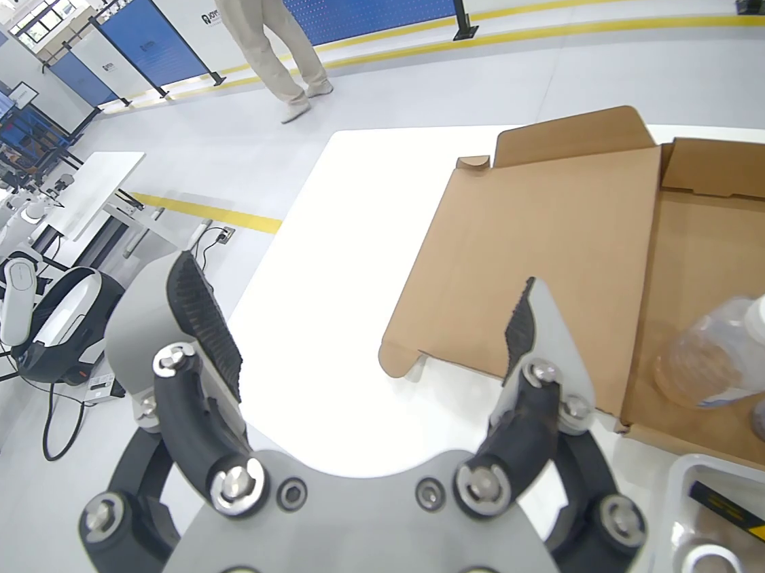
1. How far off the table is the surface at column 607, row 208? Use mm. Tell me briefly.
It's 53 millimetres up.
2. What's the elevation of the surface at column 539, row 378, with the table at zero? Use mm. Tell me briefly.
It's 322 millimetres up.
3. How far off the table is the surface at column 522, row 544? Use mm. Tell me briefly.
It's 346 millimetres up.
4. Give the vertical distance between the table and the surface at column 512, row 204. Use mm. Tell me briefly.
It's 23 millimetres up.
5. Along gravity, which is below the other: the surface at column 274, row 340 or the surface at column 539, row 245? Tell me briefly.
The surface at column 274, row 340 is lower.
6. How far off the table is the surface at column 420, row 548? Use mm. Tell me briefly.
Its height is 353 millimetres.
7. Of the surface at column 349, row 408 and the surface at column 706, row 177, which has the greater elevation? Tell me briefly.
The surface at column 706, row 177 is higher.
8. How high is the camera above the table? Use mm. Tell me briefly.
The camera is at 419 millimetres.
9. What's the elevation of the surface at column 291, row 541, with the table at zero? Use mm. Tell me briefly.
It's 362 millimetres up.
